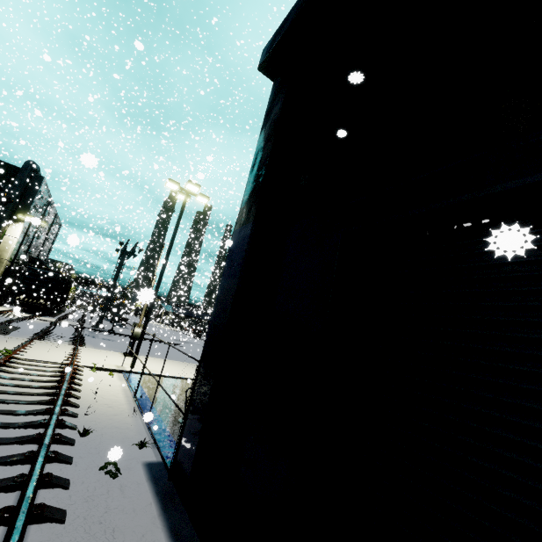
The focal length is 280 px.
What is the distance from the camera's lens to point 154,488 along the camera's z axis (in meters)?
4.81

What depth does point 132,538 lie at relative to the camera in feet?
12.0

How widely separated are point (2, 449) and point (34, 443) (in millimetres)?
446

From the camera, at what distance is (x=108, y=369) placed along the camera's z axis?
1262 cm

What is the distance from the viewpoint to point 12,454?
4.59m

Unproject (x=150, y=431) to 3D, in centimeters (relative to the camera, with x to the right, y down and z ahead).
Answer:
(-298, 396, 695)

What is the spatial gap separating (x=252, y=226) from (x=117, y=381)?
9619mm

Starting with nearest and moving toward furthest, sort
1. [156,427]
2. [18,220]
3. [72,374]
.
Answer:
[156,427] < [72,374] < [18,220]

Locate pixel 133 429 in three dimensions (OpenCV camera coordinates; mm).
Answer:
(-3453, 3968, 7076)

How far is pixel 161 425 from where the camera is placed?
25.0 feet

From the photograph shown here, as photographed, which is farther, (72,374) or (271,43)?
(72,374)

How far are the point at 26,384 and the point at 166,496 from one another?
6.65 meters

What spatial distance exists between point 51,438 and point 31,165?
120ft

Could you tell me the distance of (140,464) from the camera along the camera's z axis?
550 cm

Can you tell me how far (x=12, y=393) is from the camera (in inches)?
288

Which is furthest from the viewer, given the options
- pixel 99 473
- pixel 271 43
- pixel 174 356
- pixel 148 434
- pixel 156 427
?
pixel 174 356

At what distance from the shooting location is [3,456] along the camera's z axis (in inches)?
178

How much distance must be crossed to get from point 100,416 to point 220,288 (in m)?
5.01

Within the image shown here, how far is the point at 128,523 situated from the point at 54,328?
2534 cm

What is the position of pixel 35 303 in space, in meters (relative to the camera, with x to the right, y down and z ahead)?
(-25.03, 3.44, 29.91)

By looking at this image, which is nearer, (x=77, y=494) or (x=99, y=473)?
(x=77, y=494)

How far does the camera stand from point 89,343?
20095 millimetres
